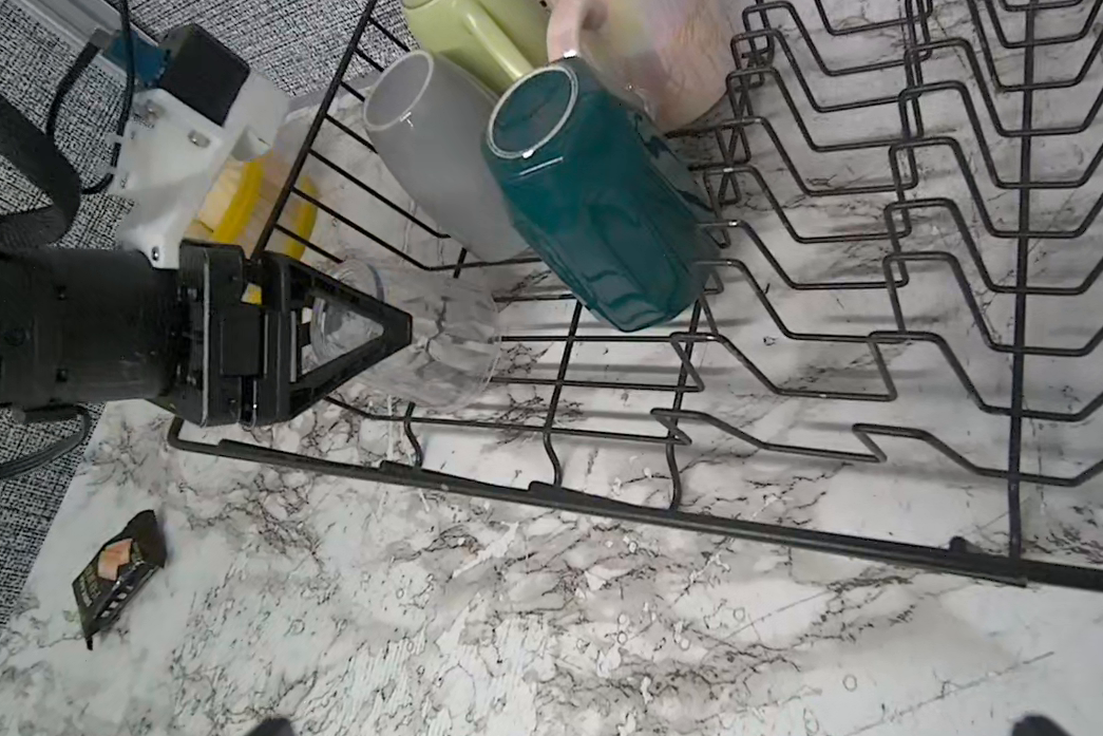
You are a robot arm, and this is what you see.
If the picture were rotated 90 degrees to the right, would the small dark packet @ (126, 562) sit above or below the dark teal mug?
above
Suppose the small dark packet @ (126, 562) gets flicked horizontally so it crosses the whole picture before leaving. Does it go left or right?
right
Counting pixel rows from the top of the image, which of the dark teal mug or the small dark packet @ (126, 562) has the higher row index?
the small dark packet
